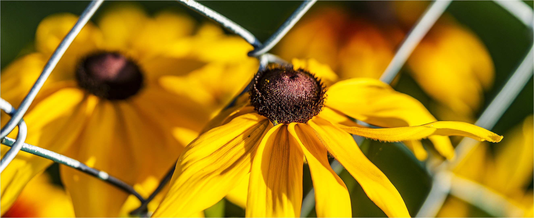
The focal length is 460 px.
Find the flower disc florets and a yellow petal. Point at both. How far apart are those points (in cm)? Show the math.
Flower disc florets: pixel (287, 94), depth ≈ 11.8 cm
Yellow petal: pixel (425, 131), depth ≈ 10.1 cm
Gap across the image ≈ 3.1 cm
Depth gap = 11.8 - 10.1 = 1.7 cm
Distance = √(gap across the image² + depth gap²) = √(3.1² + 1.7²) = 3.5 cm
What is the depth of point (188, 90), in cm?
15.6
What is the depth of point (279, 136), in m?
0.113
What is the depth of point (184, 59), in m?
0.171
